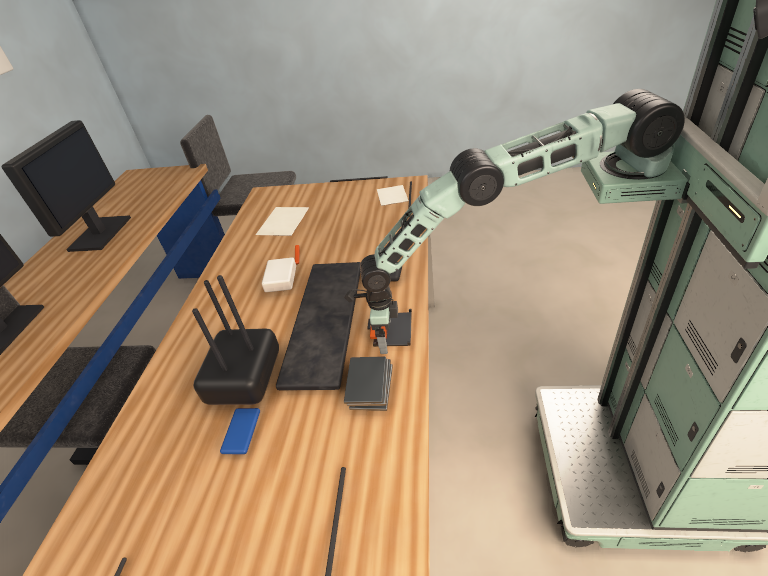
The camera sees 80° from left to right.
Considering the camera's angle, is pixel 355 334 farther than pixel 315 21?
No

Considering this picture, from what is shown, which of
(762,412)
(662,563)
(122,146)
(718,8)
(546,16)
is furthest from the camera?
(122,146)

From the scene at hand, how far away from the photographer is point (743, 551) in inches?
58.62

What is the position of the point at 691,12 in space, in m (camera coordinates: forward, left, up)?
(2.874, -1.919, 1.720)

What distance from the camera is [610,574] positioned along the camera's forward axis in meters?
1.491

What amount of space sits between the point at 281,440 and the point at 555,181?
9.877 ft

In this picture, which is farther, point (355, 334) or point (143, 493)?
point (355, 334)

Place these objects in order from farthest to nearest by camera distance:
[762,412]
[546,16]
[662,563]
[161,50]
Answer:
[161,50] > [546,16] > [662,563] > [762,412]

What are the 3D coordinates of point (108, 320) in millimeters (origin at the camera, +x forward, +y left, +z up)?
(2786, 1667, -197)

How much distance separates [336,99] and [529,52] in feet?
4.488

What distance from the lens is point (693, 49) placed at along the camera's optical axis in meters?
3.004

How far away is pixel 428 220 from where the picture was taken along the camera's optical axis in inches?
41.57

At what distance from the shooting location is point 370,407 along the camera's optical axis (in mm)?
1179

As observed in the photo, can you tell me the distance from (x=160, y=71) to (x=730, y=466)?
3871 millimetres

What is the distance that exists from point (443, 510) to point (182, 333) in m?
1.125

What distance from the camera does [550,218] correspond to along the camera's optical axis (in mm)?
3083

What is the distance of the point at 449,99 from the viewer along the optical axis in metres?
3.317

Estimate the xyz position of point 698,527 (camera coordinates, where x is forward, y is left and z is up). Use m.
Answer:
(1.381, -0.944, -0.719)

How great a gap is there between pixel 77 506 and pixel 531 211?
2914 mm

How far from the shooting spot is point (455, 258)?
9.403 feet

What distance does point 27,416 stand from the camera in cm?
162.6

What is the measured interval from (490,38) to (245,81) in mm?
1739

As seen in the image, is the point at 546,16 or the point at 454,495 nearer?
the point at 454,495
